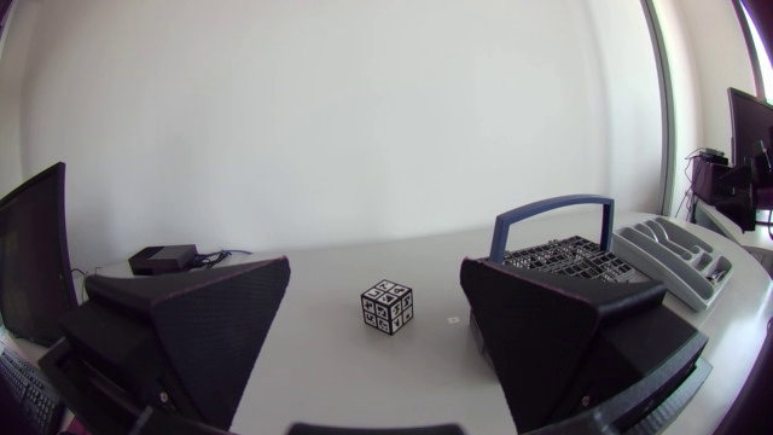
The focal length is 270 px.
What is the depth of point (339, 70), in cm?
67.6
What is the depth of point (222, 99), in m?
0.672
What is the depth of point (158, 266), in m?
0.597
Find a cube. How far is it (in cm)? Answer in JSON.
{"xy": [388, 297], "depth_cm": 40.6}
